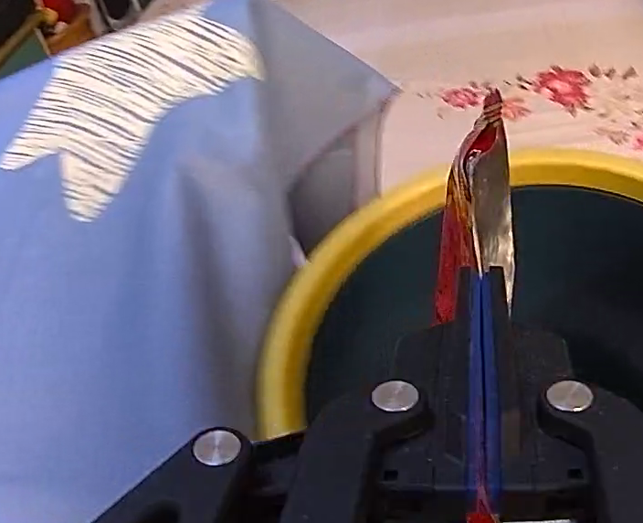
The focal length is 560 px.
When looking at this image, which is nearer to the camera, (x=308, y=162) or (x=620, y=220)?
(x=620, y=220)

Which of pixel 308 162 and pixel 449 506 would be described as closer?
pixel 449 506

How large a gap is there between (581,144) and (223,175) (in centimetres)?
83.7

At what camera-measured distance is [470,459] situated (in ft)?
0.251

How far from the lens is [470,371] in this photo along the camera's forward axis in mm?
93

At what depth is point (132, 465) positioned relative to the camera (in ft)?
0.617

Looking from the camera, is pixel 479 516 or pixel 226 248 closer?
pixel 479 516

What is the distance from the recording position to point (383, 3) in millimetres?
1490

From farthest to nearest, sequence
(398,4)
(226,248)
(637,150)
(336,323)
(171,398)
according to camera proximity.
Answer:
1. (398,4)
2. (637,150)
3. (336,323)
4. (226,248)
5. (171,398)

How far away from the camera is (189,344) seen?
0.699ft

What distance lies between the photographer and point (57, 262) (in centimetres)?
27.1

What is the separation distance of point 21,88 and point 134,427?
317 mm

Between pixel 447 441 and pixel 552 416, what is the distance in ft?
0.052

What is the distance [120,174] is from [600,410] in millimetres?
284

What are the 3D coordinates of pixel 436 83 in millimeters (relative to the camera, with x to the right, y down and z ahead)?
(245, -388, 1165)

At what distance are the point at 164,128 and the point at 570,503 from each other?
29.3 cm

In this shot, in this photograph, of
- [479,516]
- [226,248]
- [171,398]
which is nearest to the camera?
[479,516]

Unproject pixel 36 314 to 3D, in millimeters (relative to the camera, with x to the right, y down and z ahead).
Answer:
(-143, 32, 253)

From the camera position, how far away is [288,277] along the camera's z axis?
284 millimetres

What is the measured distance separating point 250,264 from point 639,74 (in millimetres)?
1069

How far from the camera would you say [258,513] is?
0.263 ft

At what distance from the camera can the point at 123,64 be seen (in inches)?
13.95

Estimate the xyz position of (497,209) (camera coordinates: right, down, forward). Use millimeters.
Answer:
(42, -12, 130)
